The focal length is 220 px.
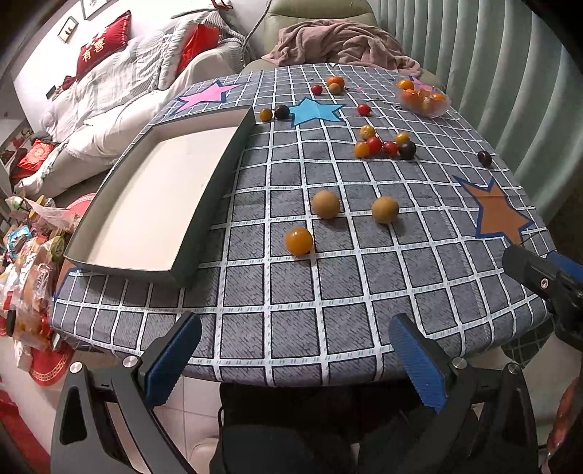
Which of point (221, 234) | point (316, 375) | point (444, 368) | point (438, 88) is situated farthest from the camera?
point (438, 88)

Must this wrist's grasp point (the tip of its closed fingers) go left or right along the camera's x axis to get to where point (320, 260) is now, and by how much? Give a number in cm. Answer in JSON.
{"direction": "right", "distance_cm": 2.3}

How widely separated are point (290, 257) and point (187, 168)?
0.666 feet

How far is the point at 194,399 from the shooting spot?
0.61 metres

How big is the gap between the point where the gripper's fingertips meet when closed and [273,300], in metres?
0.05

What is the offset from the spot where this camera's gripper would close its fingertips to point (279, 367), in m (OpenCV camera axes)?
(-0.010, 0.049, 0.013)

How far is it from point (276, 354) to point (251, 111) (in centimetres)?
32.7

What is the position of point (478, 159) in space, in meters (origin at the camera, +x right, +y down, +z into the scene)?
(0.315, -0.154, 0.264)

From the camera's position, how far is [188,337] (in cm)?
9.0

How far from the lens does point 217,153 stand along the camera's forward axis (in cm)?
28.3

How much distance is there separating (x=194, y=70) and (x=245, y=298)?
107.6 cm

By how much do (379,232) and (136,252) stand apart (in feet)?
0.83

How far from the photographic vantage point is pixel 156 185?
0.26 m

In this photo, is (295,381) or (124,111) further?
(124,111)

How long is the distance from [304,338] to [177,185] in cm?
23.7

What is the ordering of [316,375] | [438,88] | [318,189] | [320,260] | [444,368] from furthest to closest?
[438,88], [318,189], [320,260], [316,375], [444,368]

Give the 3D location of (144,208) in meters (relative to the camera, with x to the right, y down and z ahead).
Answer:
(-0.191, -0.052, 0.238)

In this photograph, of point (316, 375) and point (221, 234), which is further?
point (221, 234)

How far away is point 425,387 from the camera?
0.206 feet

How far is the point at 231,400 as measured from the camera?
22.0cm

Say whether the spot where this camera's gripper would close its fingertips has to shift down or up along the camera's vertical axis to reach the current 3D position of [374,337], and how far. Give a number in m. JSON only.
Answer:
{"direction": "down", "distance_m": 0.030}

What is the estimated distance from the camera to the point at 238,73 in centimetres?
80.5

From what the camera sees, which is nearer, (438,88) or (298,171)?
(298,171)

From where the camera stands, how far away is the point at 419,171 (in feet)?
0.80

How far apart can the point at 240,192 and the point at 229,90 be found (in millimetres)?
425

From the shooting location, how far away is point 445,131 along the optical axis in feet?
1.01

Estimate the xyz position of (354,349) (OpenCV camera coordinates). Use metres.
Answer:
(0.043, 0.071, 0.146)
